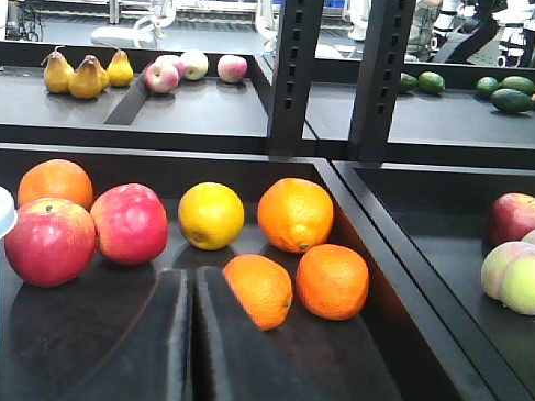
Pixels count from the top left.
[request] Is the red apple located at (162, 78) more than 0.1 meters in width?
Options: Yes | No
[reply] No
